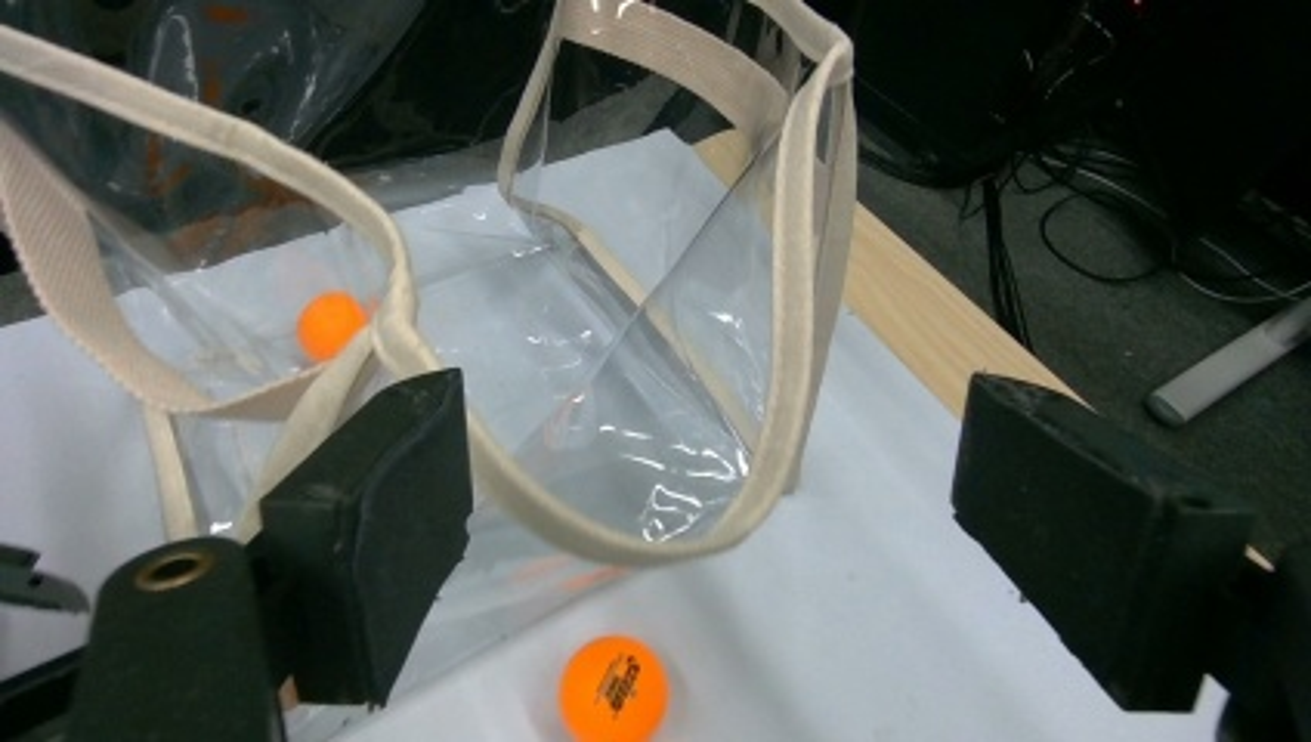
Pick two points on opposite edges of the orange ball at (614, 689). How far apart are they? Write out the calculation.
Actual size ≈ 3.7 cm
Edges: (561, 689), (666, 689)
Size in the image = 666 − 561 = 105 px
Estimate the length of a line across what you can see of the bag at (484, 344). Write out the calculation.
Actual size ≈ 21.7 cm
Edges: (101, 363), (833, 327)
Size in the image = √((833 − 101)² + (363 − 327)²) = 733 px
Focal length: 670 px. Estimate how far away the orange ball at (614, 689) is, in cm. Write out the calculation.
Depth = focal length × actual size / size in the image = 670 × 3.7 / 105 = 23.6 cm
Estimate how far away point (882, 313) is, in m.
0.429
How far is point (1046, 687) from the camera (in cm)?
28.0
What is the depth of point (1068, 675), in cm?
28.4
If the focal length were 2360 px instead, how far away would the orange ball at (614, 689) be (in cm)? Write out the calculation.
Depth = focal length × actual size / size in the image = 2360 × 3.7 / 105 = 83.2 cm
